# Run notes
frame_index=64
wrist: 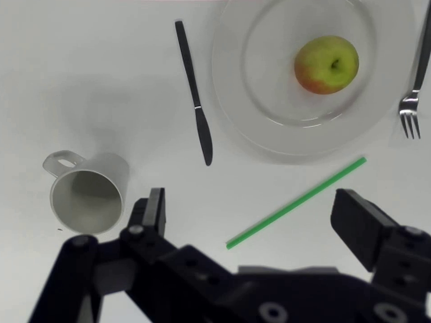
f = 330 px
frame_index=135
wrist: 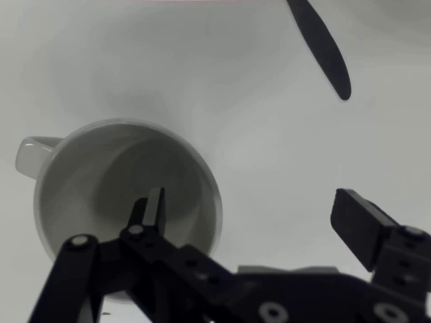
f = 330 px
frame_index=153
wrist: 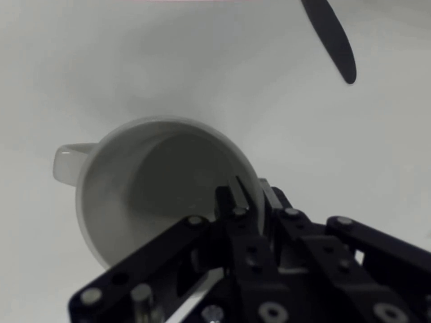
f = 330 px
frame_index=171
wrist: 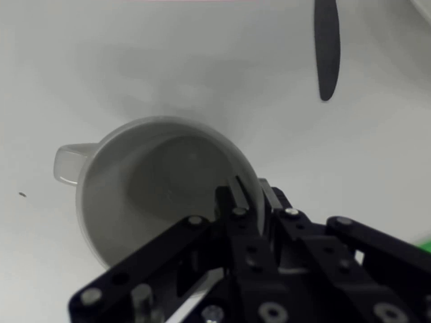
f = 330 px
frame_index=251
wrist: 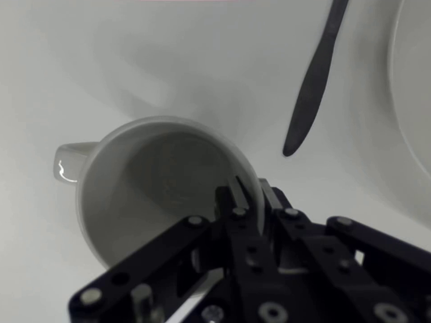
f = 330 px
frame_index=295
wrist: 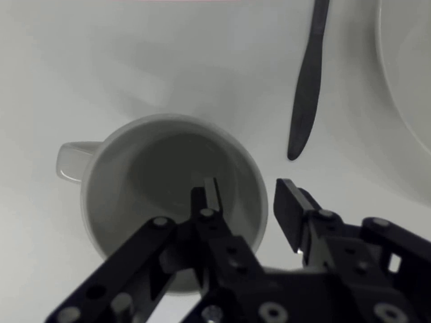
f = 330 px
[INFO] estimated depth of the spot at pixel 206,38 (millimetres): 246
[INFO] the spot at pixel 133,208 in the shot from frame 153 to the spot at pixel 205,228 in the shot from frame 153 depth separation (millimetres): 91
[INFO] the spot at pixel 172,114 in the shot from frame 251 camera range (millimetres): 253
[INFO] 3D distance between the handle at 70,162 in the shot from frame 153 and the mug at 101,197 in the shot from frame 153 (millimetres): 29
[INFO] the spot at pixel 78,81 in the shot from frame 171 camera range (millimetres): 261
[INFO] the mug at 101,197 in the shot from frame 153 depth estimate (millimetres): 185
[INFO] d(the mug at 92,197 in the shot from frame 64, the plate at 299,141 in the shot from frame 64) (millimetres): 295
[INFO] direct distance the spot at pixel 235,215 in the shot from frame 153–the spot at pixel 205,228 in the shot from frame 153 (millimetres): 17
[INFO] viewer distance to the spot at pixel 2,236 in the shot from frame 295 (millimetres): 279
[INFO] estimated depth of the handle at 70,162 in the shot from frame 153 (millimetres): 190
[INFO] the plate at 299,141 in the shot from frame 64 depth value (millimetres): 459
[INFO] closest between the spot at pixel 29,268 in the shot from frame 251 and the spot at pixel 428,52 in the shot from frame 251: spot at pixel 428,52 in the shot from frame 251
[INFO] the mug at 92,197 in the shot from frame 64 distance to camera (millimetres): 447
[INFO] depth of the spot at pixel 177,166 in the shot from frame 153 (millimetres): 236
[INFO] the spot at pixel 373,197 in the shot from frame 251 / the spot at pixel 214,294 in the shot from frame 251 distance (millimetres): 212
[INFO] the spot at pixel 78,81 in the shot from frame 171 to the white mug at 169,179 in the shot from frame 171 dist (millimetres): 110
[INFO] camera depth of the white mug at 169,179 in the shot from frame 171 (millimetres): 254
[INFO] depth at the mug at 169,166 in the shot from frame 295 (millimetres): 243
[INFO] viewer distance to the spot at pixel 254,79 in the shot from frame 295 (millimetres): 249
